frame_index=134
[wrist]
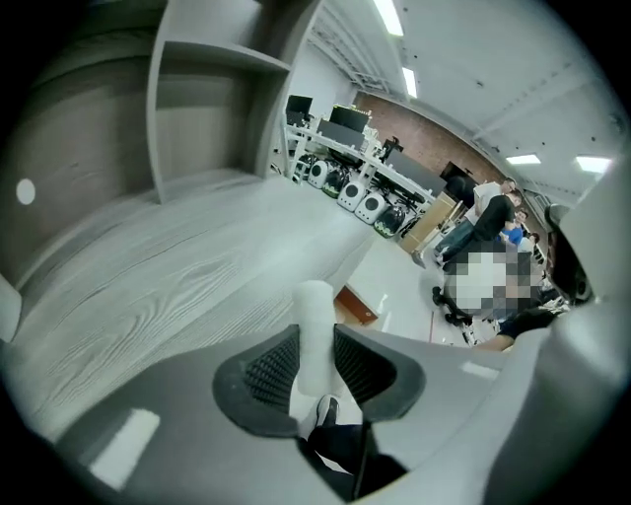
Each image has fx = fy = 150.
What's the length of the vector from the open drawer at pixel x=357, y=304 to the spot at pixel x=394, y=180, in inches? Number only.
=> 79.2
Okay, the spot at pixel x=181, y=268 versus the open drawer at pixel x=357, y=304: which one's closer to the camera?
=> spot at pixel x=181, y=268
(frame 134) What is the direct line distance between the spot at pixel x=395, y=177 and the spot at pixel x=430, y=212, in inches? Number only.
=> 24.9
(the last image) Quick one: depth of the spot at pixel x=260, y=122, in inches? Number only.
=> 11.1
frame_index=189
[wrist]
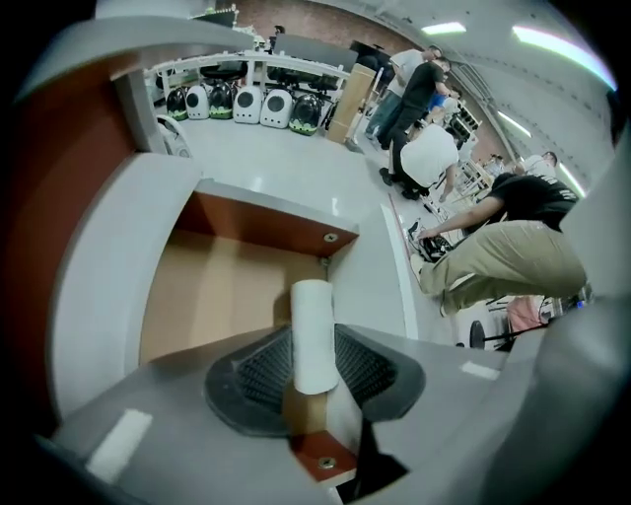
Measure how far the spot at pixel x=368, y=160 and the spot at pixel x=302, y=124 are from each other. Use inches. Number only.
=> 33.1
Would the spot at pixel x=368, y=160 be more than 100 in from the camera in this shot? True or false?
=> False.
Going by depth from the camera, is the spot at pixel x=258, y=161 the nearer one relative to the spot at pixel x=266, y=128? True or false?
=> True.
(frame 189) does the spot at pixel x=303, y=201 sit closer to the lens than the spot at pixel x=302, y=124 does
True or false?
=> True.
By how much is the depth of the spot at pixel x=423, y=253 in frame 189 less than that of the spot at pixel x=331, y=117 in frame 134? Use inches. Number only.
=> 29.9
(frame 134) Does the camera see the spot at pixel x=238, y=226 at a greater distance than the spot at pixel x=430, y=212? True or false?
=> False.
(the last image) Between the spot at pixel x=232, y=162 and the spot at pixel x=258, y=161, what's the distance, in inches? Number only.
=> 7.9
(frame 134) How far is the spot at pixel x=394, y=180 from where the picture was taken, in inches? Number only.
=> 67.9
